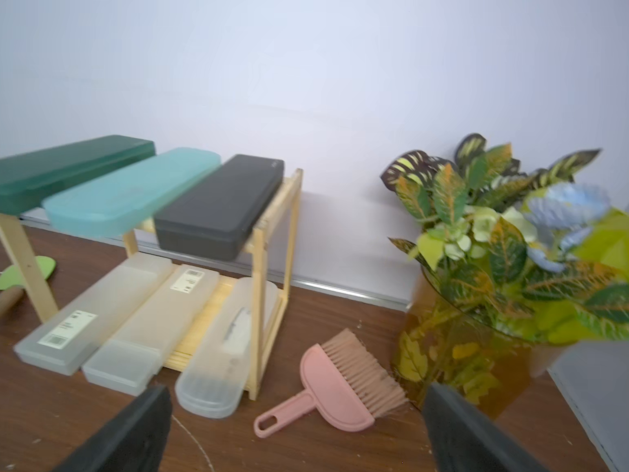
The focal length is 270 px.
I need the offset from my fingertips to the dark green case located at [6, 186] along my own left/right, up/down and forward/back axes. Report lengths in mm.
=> left 241 millimeters; up 25 millimeters; forward 168 millimeters
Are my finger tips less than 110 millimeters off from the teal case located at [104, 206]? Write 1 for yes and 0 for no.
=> 0
